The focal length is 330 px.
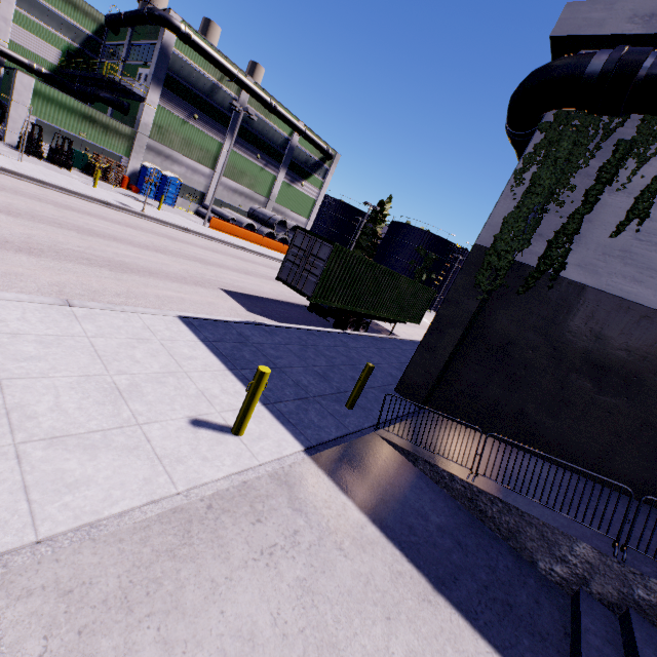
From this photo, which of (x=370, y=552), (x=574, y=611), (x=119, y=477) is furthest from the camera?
(x=574, y=611)

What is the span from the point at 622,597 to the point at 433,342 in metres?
6.15

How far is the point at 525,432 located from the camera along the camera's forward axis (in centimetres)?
859

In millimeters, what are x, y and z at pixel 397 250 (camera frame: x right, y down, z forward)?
(12742, -14252, 60406)

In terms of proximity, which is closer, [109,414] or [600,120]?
[109,414]

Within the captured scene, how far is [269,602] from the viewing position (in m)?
3.19

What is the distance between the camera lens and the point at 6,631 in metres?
2.29

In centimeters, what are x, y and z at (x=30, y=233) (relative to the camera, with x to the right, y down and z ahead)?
(-916, -292, 1009)

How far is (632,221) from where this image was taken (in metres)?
7.57

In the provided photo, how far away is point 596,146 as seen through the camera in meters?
8.04

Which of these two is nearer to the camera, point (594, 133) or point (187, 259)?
point (594, 133)

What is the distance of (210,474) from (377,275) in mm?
12418

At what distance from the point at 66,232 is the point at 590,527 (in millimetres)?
16313

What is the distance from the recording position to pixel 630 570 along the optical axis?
4.73m

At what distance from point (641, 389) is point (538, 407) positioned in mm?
2043

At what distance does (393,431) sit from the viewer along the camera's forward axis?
301 inches

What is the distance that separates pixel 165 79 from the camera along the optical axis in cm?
2942

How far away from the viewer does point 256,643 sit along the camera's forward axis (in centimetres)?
285

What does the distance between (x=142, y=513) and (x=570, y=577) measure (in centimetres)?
628

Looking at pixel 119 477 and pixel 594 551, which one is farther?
pixel 594 551

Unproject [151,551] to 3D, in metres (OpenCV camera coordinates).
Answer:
(-1.70, 2.14, 3.15)

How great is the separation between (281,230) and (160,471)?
124 feet

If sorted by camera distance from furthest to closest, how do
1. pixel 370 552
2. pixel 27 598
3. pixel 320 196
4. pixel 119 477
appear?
pixel 320 196, pixel 370 552, pixel 119 477, pixel 27 598
